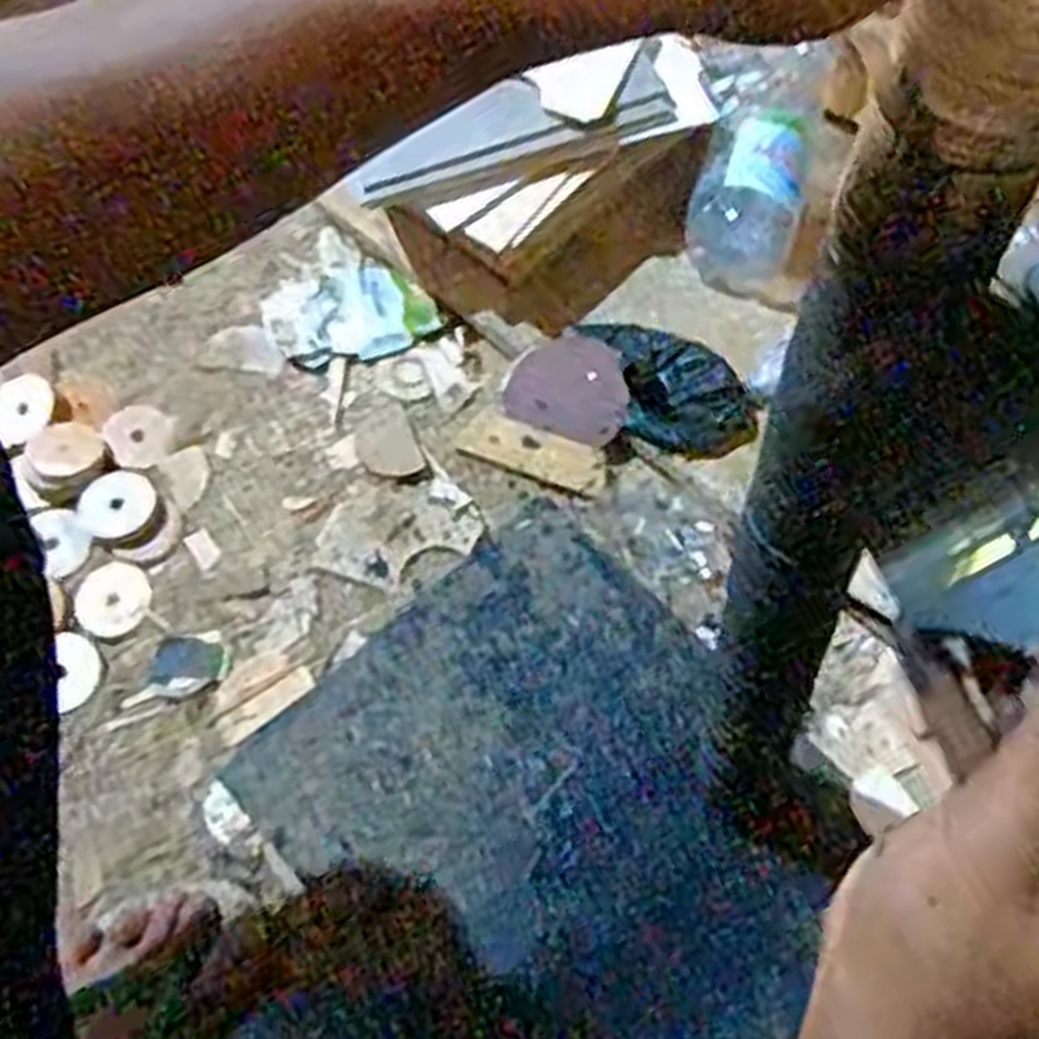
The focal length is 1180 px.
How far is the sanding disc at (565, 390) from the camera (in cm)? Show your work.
Endpoints: (505, 377), (626, 420)
Real span ≈ 9.8 cm
Apparent span = sqrt((626 - 505)^2 + (420 - 377)^2) = 128 px
Distance from the camera = focal length * real span / apparent span = 1180 * 9.8 / 128 = 90.3 cm
